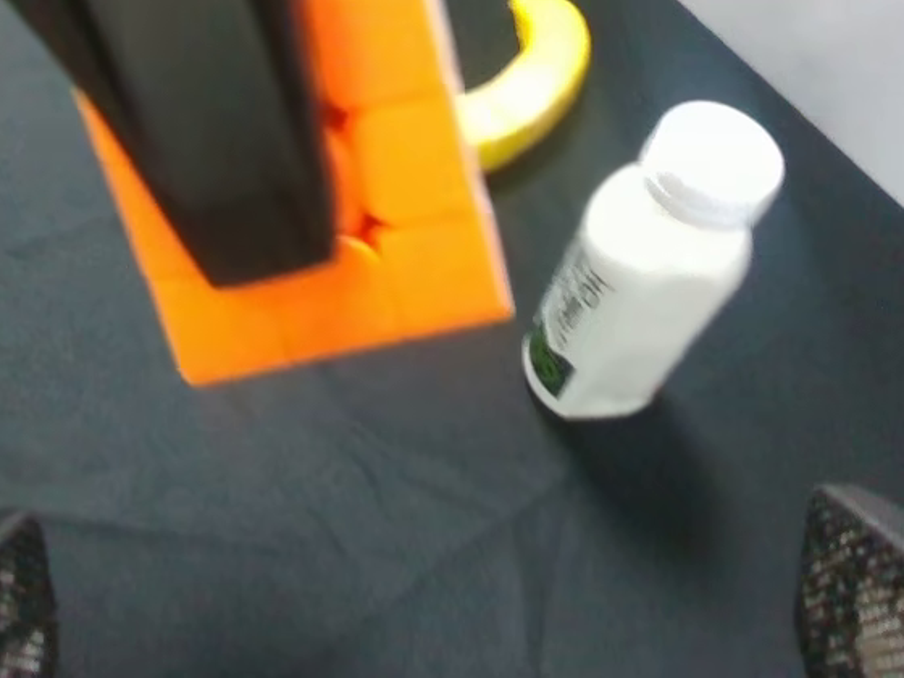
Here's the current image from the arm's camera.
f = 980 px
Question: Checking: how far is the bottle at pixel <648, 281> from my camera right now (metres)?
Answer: ~0.331 m.

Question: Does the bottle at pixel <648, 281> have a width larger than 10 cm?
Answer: No.

